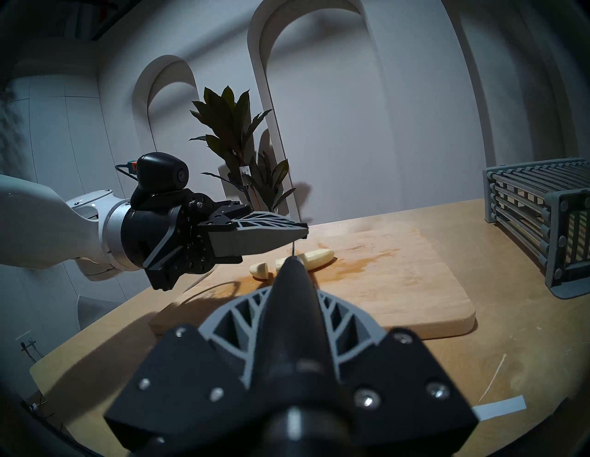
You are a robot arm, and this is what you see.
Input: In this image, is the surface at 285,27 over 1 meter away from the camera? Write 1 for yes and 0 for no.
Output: 1
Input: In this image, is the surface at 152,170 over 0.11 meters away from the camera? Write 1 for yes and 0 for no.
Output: 1
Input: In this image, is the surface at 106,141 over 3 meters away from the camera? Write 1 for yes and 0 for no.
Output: 0
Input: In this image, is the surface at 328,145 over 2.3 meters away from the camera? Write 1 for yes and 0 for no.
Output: 0
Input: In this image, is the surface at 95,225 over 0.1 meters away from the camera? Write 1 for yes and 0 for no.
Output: 1
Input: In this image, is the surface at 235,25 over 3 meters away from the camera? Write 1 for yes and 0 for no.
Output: 0
